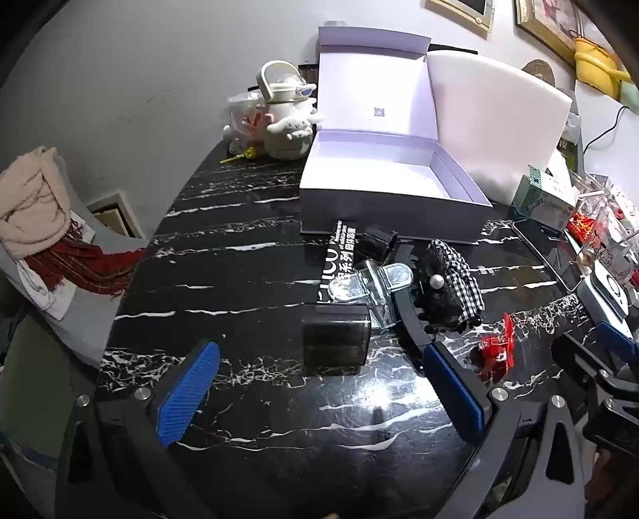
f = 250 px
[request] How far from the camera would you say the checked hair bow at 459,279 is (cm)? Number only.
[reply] 19.6
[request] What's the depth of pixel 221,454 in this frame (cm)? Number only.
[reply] 12.6
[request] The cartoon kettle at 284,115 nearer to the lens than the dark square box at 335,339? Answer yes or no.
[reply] No
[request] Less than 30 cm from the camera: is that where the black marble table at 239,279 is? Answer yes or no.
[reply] Yes
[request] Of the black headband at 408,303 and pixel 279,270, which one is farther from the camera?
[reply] pixel 279,270
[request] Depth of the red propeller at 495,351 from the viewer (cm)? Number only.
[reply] 15.5
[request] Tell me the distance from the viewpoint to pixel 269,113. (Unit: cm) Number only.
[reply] 35.2
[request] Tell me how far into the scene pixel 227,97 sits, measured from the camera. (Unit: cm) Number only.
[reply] 51.3
